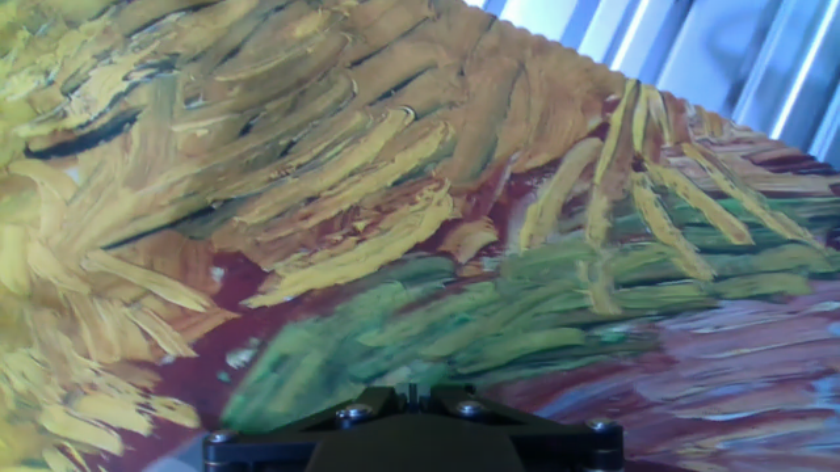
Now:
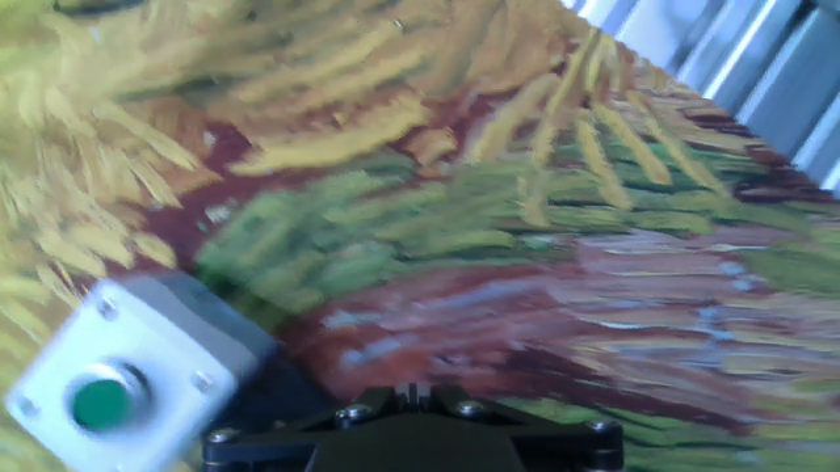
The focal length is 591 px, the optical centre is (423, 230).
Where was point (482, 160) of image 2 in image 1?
[530, 248]
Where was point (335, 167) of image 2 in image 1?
[363, 282]
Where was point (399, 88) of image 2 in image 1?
[422, 181]
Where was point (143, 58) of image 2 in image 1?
[130, 194]
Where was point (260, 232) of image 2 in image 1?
[289, 371]
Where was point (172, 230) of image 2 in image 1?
[190, 385]
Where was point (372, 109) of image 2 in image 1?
[395, 210]
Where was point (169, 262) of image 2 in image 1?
[192, 423]
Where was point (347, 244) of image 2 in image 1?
[391, 369]
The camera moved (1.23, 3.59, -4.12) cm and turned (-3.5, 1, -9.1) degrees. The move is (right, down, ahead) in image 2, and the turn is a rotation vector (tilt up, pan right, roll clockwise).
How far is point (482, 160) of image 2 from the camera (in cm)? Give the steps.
Match in image 1: (530, 248)
Lens distortion: small
Without the rotation = (530, 248) rotated by (3.5, -1, 9.1) degrees = (518, 228)
Disparity in y = 228 - 160 = 68 px
Pixels from centre = 228 - 230 = -2 px
Depth = (focal length * move down - pixels from centre * move ahead) / disparity = (591 * 3.59 - (-2) * (-4.12)) / 68 = (2121.69 - 8.24) / 68 = 2113.45 / 68 = 31.1 cm
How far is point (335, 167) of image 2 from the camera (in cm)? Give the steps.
Match in image 1: (363, 282)
Lens distortion: small
Without the rotation = (363, 282) rotated by (3.5, -1, 9.1) degrees = (348, 235)
Disparity in y = 235 - 167 = 68 px
Pixels from centre = 235 - 230 = 5 px
Depth = (focal length * move down - pixels from centre * move ahead) / disparity = (591 * 3.59 - 5 * (-4.12)) / 68 = (2121.69 - (-20.6)) / 68 = 2142.29 / 68 = 31.5 cm
